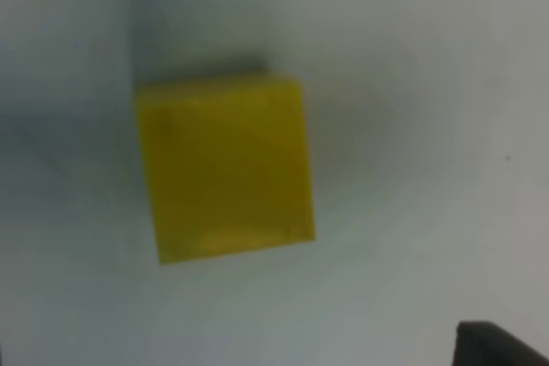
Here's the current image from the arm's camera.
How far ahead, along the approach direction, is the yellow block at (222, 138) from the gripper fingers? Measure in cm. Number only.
4.0

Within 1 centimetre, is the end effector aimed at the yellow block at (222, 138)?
no

